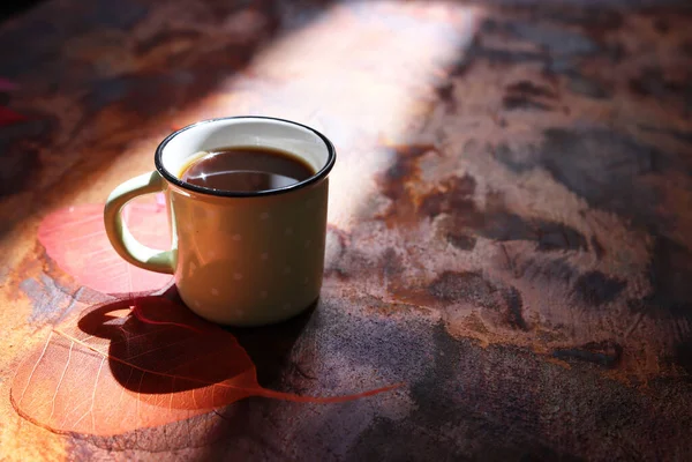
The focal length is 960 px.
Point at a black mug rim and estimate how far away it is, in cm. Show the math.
Position in the image: (243, 194)
Opposite edges: (153, 162), (336, 159)
Size in the image = sqrt((336 - 153)^2 + (162 - 159)^2) = 183 px
Real size ≈ 8.4 cm
Depth = focal length * real size / size in the image = 960 * 8.4 / 183 = 44.1 cm
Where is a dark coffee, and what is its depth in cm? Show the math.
Position in the image: (246, 170)
Opposite edges: (182, 171), (311, 169)
Size in the image = sqrt((311 - 182)^2 + (171 - 169)^2) = 129 px
Real size ≈ 6.4 cm
Depth = focal length * real size / size in the image = 960 * 6.4 / 129 = 47.6 cm
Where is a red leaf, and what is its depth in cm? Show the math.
Position in the image: (135, 370)
Opposite edges: (14, 380), (391, 387)
Size in the image = sqrt((391 - 14)^2 + (387 - 380)^2) = 377 px
Real size ≈ 17.4 cm
Depth = focal length * real size / size in the image = 960 * 17.4 / 377 = 44.3 cm
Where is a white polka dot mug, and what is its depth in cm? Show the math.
Position in the image: (235, 225)
Opposite edges: (122, 184), (323, 258)
Size in the image = sqrt((323 - 122)^2 + (258 - 184)^2) = 214 px
Real size ≈ 10.1 cm
Depth = focal length * real size / size in the image = 960 * 10.1 / 214 = 45.3 cm
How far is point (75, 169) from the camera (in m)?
0.60
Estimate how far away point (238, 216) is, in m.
0.43
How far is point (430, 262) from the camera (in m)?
0.54
